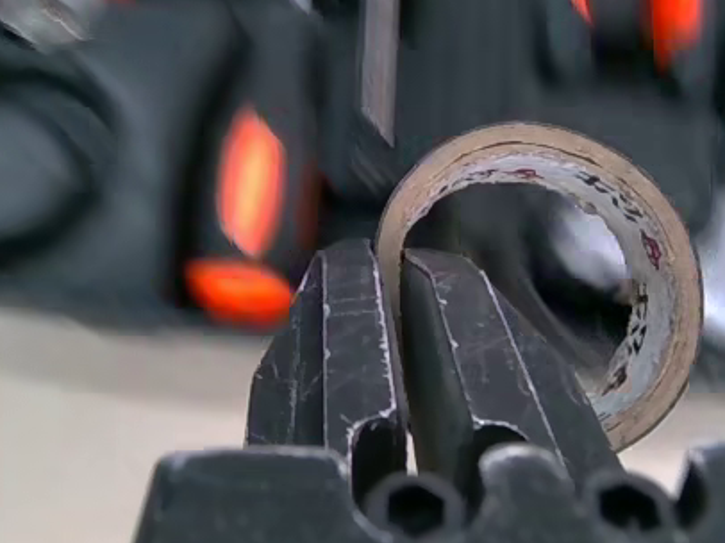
Seen from the camera, the spot at pixel (691, 142) lies at a depth of 19 centimeters.
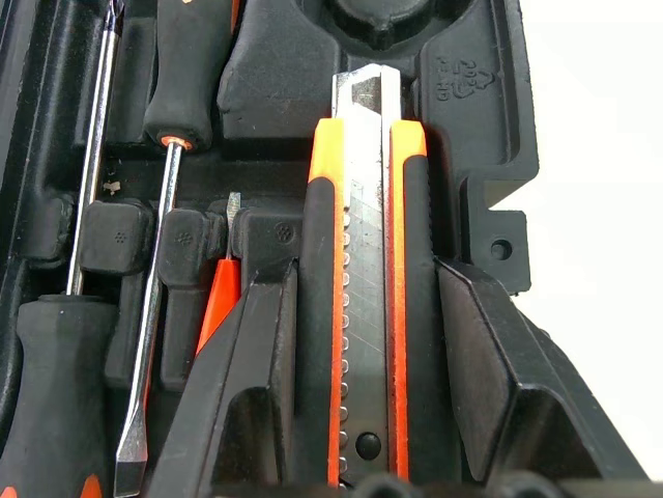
Seen from the camera, the utility knife at (365, 280) lies at a depth of 9 centimeters.
